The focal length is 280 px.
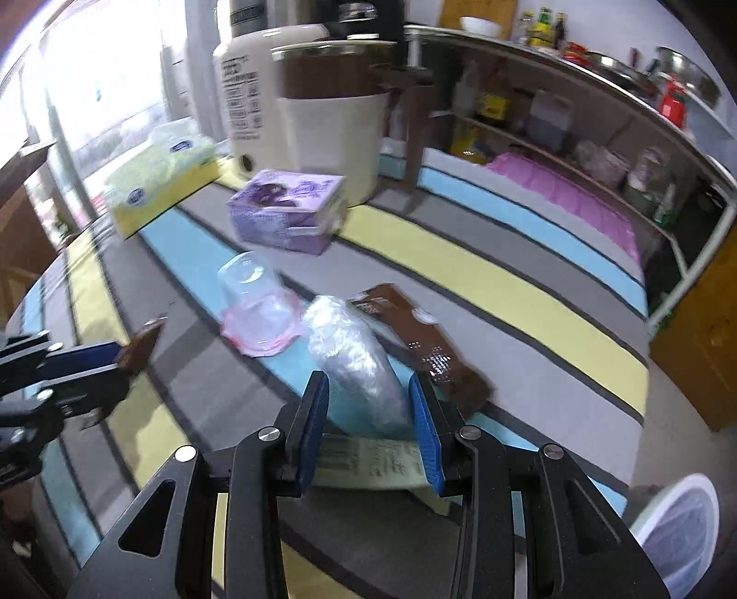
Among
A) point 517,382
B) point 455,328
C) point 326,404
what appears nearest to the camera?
point 326,404

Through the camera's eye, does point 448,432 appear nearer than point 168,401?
Yes

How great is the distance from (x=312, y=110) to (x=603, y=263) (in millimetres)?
277

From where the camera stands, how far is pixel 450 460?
70 millimetres

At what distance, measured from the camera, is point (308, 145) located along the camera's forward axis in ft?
0.577

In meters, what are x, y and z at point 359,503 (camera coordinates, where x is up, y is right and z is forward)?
(-0.082, -0.003, 0.099)

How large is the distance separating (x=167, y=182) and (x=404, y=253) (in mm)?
244

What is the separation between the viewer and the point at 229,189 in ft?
0.819

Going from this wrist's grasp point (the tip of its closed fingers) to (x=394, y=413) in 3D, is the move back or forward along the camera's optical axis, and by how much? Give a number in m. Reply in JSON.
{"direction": "back", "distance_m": 0.020}

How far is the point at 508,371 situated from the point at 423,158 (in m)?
0.150

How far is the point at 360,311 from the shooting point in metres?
0.159

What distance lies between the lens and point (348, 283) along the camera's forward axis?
173mm

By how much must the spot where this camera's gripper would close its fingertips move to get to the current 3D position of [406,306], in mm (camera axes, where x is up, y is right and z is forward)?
(38, 21, 24)

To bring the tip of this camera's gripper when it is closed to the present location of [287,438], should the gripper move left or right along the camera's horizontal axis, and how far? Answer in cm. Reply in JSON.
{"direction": "left", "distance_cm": 2.5}

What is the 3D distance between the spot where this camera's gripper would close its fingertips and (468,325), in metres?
0.068

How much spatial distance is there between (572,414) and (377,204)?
20.9 cm

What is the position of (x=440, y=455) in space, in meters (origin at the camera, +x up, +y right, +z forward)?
(-0.041, 0.021, 0.071)

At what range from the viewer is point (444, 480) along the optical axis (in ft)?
0.210

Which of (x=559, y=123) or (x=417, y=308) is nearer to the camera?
(x=417, y=308)

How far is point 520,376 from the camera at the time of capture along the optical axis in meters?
0.134

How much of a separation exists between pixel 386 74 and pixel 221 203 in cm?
18.8

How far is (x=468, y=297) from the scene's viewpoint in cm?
16.7

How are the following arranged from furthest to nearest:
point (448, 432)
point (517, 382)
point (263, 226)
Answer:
point (263, 226) → point (517, 382) → point (448, 432)

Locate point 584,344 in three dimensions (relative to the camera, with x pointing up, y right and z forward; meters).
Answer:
(-0.023, 0.144, 0.145)

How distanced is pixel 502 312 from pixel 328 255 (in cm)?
11.9

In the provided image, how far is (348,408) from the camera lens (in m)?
0.125

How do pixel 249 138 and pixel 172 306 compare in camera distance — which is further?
pixel 249 138
